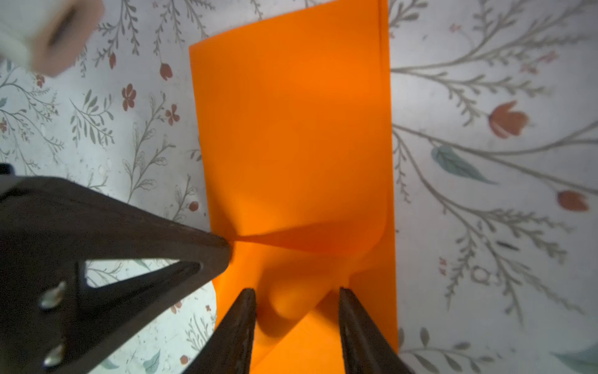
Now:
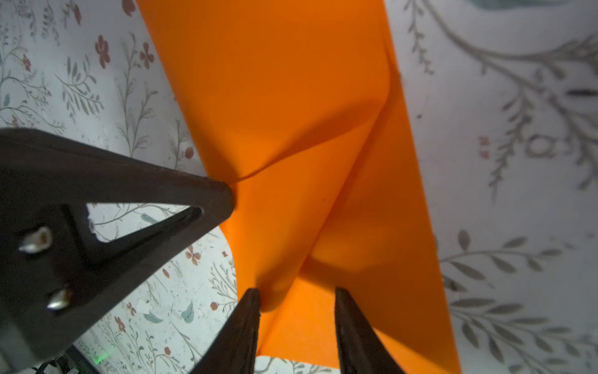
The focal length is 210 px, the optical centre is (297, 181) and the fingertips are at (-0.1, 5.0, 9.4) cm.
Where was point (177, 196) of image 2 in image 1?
[182, 252]
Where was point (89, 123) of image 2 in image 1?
[93, 151]
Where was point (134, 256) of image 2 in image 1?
[130, 308]
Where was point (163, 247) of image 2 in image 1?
[159, 300]
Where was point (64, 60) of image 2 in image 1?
[85, 91]
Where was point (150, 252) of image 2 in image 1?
[146, 305]
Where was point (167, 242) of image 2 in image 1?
[164, 295]
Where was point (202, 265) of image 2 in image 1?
[181, 315]
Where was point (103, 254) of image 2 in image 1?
[95, 302]
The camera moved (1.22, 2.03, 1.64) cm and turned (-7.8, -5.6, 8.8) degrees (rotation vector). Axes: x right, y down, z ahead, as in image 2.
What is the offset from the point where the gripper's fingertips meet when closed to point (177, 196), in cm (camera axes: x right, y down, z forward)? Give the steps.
Same point in image 1: (182, 252)
Lens distortion: small
With the camera's turn undone = (182, 252) rotated by (7.8, 5.6, -8.8) degrees = (220, 233)
Shift in x = 220 - 177 = 43 px
Pixels from centre = 220 - 297 = -77 px
Depth = (focal length × move right - pixels from centre × move ahead) / shift = (210 × 1.22 - (-77) × 1.64) / 43 = (256.2 - (-126.28)) / 43 = 382.48 / 43 = 8.9 cm
Right of the camera = (x - centre x) × depth / focal length = (177 - 297) × 8.9 / 210 = -5.1 cm
Down from the camera = (y - centre y) × depth / focal length = (196 - 181) × 8.9 / 210 = 0.6 cm
Offset = (right, down, depth) - fingertips = (-5.1, 0.6, 8.9) - (-0.1, 5.0, 9.4) = (-5.0, -4.4, -0.5) cm
Would the fingertips close on that exact spot? no
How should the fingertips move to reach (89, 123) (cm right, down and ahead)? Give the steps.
Same point in image 1: (93, 151)
Lens distortion: small
With the camera's turn undone = (93, 151) rotated by (7.8, 5.6, -8.8) degrees = (122, 153)
Shift in x = 122 - 89 = 33 px
Pixels from centre = 122 - 297 = -175 px
Depth = (focal length × move right - pixels from centre × move ahead) / shift = (210 × 1.22 - (-175) × 1.64) / 33 = (256.2 - (-287)) / 33 = 543.2 / 33 = 16.5 cm
Right of the camera ≈ -16.5 cm
Down from the camera ≈ -4.3 cm
Offset = (right, down, depth) - fingertips = (-16.5, -4.3, 16.5) - (-0.1, 5.0, 9.4) = (-16.4, -9.3, 7.1) cm
Would the fingertips close on that exact spot? no
